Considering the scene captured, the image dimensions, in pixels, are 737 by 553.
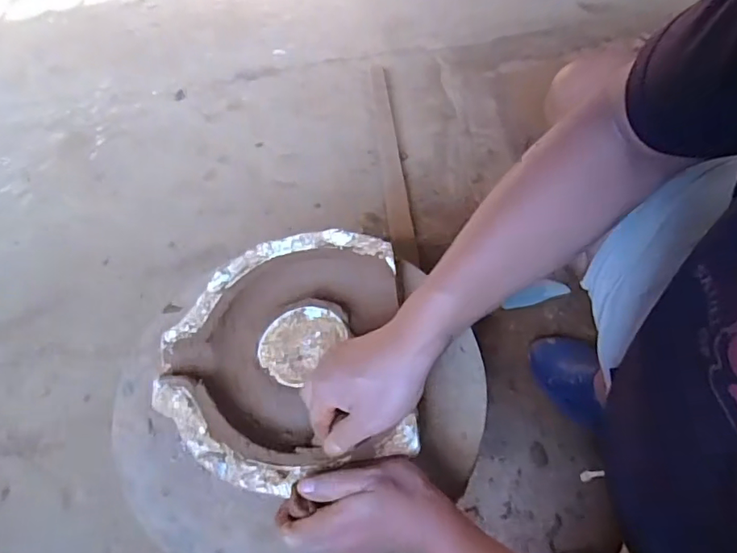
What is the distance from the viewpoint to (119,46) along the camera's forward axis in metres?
1.584

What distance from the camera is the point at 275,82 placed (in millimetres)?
1455

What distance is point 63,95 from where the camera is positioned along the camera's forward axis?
1496mm

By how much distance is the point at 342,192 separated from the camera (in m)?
1.171

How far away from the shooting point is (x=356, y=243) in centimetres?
60.9

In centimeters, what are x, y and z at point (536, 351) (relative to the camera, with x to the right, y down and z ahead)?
(26.7, 12.0, 82.7)

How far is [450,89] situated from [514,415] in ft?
2.850

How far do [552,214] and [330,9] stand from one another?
1.495 meters

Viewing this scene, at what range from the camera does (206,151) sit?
126.6cm

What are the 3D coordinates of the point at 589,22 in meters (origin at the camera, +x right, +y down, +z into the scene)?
(0.611, -0.700, 1.439)

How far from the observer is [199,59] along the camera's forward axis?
1.543 metres

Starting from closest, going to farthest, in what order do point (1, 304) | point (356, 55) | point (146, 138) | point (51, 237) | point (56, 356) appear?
1. point (56, 356)
2. point (1, 304)
3. point (51, 237)
4. point (146, 138)
5. point (356, 55)

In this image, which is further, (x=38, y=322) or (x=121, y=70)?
(x=121, y=70)

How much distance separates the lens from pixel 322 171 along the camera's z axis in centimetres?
121.5

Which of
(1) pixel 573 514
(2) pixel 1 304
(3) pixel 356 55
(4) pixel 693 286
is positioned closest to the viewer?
(4) pixel 693 286

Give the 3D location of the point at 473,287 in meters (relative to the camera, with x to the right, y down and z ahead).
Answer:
(0.084, 0.009, 0.414)

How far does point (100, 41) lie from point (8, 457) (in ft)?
4.278

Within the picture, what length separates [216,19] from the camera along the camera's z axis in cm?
162.8

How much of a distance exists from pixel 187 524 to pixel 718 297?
470 mm

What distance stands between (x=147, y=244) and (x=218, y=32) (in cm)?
81.5

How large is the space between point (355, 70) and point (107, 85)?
2.302 feet

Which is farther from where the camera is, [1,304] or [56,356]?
[1,304]
